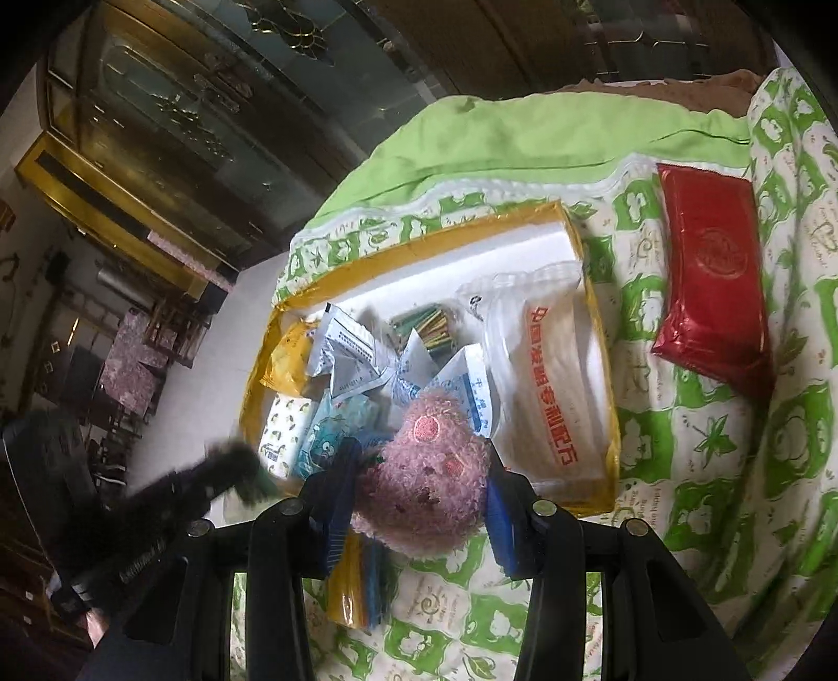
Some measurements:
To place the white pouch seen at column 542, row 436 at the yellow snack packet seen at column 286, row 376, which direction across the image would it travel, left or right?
left
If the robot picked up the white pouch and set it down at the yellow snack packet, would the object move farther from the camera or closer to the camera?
farther
